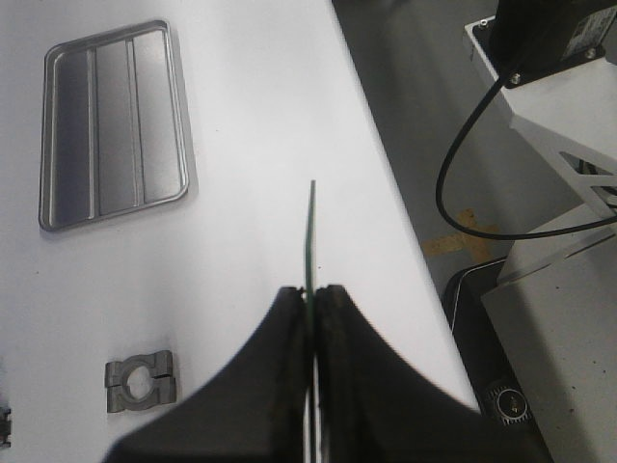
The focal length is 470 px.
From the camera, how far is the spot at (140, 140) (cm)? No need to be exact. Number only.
47
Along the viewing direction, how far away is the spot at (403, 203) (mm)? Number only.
407
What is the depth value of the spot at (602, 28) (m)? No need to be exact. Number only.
0.38
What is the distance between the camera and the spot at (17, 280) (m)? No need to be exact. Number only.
0.43
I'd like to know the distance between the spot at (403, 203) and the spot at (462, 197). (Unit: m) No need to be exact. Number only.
0.86
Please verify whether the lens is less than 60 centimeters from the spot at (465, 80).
no
